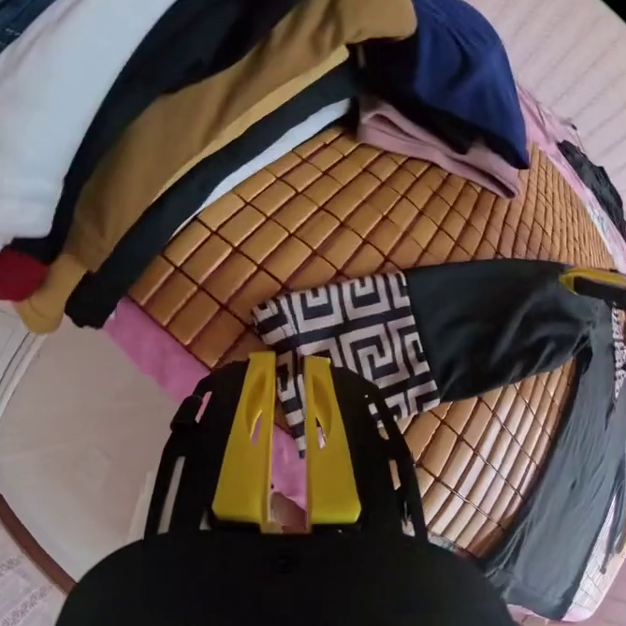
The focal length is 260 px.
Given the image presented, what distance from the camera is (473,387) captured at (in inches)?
11.29

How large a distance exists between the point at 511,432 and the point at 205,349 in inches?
16.18

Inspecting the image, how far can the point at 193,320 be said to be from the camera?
24.3 cm

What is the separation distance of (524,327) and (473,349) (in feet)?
0.398

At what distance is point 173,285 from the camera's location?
0.247 metres

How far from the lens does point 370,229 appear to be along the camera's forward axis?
1.038 feet

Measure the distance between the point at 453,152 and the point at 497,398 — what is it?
0.374 meters

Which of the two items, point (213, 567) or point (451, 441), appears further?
point (451, 441)

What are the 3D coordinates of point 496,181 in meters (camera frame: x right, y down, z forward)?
(0.340, -0.256, 0.401)

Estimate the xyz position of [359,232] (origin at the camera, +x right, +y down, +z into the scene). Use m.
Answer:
(0.056, -0.097, 0.311)

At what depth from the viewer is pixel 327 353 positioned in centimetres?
25.4

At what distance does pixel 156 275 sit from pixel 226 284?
2.99 inches

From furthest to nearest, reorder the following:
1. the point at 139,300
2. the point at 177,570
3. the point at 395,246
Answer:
the point at 395,246, the point at 139,300, the point at 177,570

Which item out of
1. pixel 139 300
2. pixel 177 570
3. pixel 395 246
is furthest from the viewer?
pixel 395 246

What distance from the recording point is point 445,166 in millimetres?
388

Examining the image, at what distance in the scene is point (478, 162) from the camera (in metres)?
0.365

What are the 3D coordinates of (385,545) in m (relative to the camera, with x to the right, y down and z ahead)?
(0.017, 0.050, 0.042)

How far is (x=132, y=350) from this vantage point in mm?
233

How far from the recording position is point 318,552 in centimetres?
4.1

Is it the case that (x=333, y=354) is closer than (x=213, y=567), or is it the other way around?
(x=213, y=567)

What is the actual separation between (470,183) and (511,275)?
0.185 m

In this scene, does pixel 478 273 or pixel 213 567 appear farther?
pixel 478 273

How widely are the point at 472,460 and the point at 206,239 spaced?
0.409 meters
